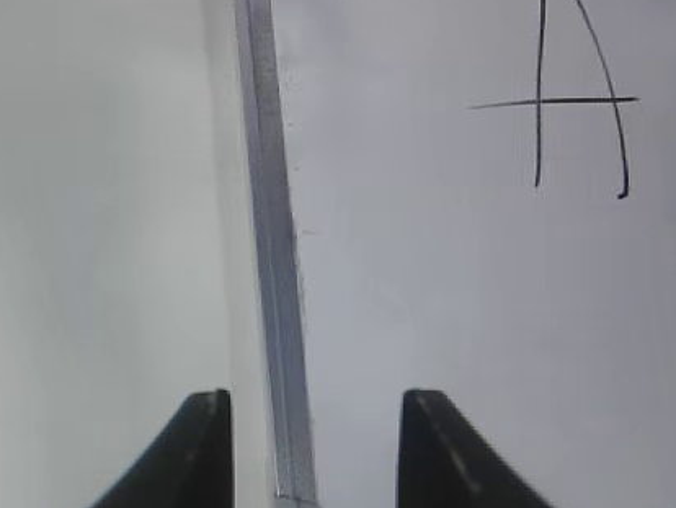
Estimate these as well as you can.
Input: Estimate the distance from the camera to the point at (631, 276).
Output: 38.7 cm
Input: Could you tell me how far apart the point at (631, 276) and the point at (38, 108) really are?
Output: 29.4 cm
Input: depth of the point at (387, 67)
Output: 39.6 cm
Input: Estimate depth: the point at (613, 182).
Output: 39.5 cm
